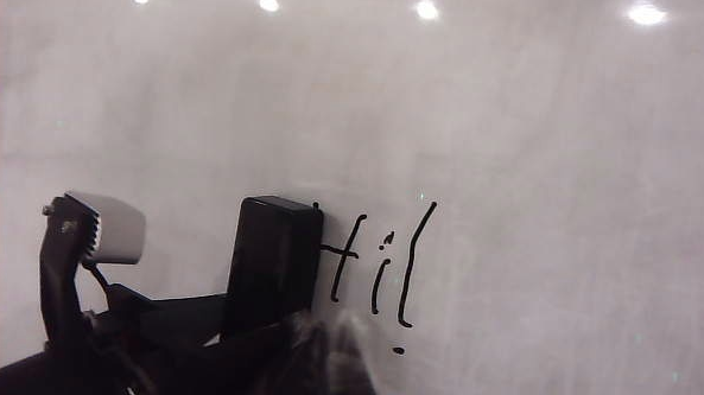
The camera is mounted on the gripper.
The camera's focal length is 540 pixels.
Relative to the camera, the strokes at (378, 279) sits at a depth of 322 mm.
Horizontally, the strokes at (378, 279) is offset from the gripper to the right.
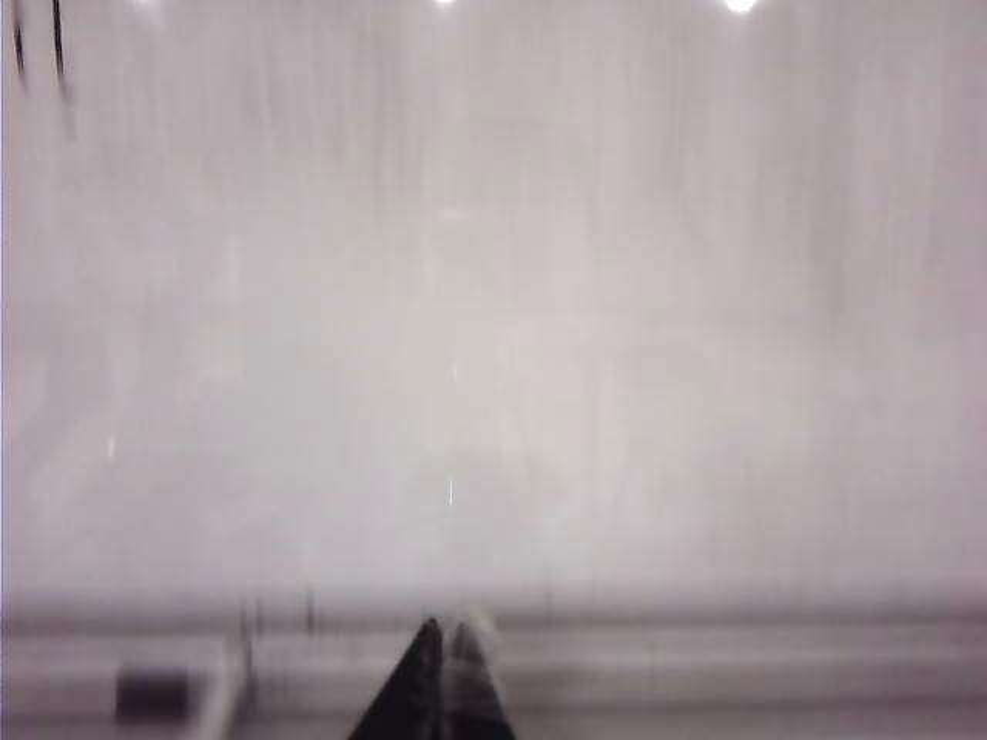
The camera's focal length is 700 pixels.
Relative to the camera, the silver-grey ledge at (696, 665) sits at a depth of 381 mm.
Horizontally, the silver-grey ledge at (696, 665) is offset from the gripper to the right.
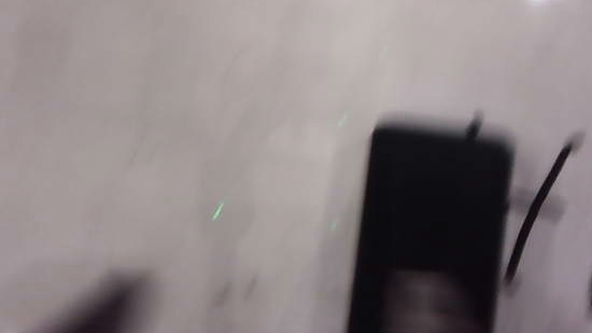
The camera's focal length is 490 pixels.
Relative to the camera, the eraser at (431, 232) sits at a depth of 172 mm.
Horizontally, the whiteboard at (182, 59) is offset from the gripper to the left.
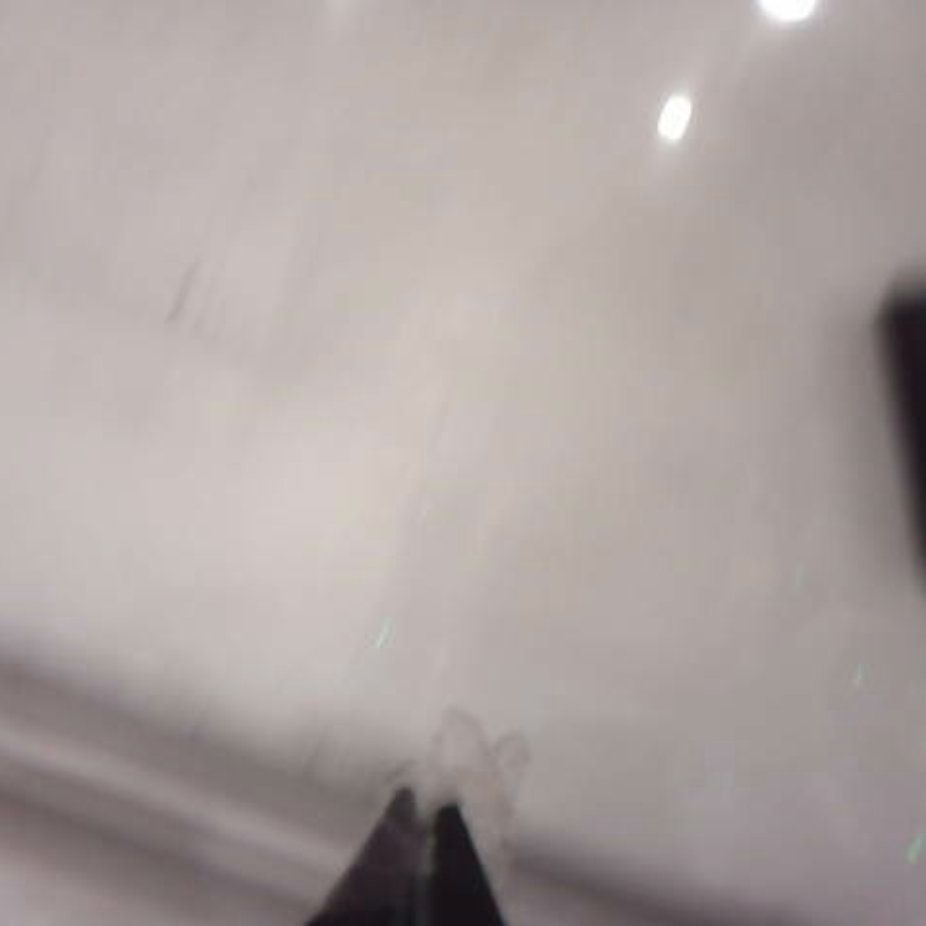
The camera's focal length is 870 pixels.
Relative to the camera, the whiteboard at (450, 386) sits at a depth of 368 mm.
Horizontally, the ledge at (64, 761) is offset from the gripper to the left.
